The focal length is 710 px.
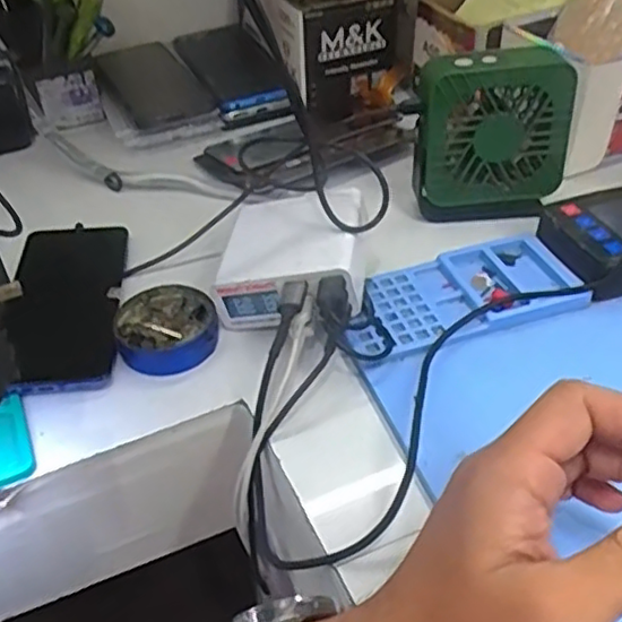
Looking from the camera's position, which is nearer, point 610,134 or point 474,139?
point 474,139

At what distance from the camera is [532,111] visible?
481mm

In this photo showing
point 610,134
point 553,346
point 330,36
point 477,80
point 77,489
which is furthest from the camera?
point 330,36

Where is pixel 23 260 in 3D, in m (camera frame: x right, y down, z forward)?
(-0.204, -0.036, 0.497)

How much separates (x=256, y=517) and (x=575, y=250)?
0.824 feet

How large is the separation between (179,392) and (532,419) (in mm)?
215

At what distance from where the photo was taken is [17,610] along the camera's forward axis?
42.5cm

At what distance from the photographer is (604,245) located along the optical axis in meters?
0.440

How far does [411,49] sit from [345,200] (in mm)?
277

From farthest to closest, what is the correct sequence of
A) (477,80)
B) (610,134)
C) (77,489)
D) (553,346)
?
(610,134) > (477,80) > (553,346) > (77,489)

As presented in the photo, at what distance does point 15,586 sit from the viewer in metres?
0.412

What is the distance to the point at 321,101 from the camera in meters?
0.663

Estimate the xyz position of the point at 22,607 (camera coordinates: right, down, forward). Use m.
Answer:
(-0.176, 0.181, 0.426)

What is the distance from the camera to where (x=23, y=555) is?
1.305 feet

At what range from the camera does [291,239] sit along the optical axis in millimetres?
441

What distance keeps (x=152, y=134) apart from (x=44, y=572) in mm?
371

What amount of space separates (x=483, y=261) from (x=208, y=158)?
269mm

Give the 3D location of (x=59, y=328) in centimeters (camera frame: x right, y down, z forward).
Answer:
(-19.5, 1.4, 54.4)

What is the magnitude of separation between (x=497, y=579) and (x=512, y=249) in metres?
0.290

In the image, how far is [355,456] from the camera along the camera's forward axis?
0.400m

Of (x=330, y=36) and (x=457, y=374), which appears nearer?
(x=457, y=374)

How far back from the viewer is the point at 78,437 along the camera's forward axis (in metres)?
0.387

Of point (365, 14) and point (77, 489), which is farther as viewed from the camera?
point (365, 14)
